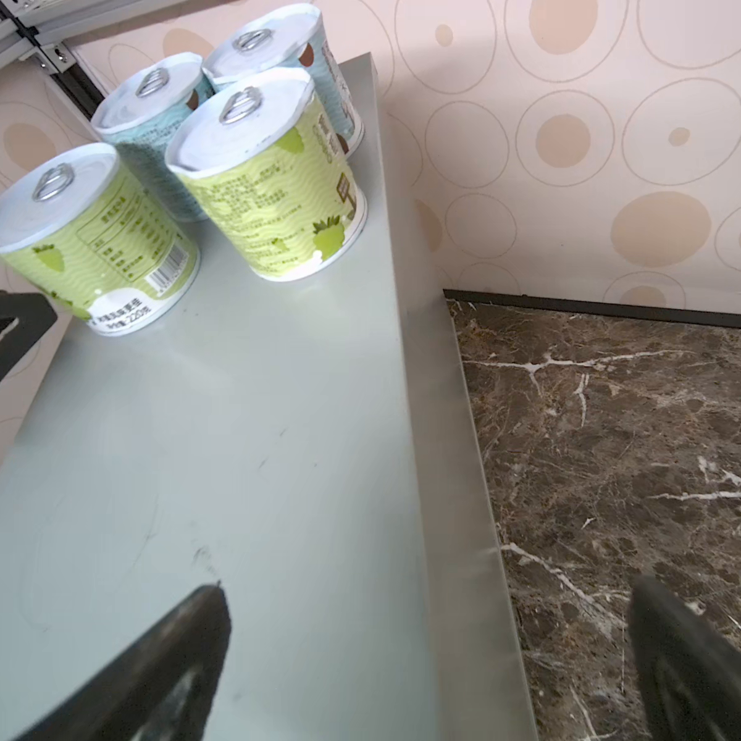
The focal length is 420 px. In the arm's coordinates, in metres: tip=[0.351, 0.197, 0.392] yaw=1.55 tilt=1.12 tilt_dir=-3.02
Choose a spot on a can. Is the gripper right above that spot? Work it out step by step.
Can: at (79, 230)
Spot straight below the gripper: (457, 624)
Offset right in the picture ≈ -0.160 m
Offset up in the picture ≈ 0.151 m
Picture right, in the arm's axes = (cos(yaw), sin(yaw)) = (cos(1.55), sin(1.55)) = (0.021, 1.000)
Picture up, in the arm's axes = (-sin(yaw), cos(yaw)) = (-1.000, 0.021)
Move = offset right × picture right + offset up × picture up = -0.160 × (0.021, 1.000) + 0.151 × (-1.000, 0.021) = (-0.154, -0.157) m
New position = tip + move = (0.351, 0.197) + (-0.154, -0.157) = (0.197, 0.040) m
Length of the move = √((-0.154)² + (-0.157)²) = 0.220 m
Lined up (within 0.02 m)? 0.220 ≥ 0.02, so no
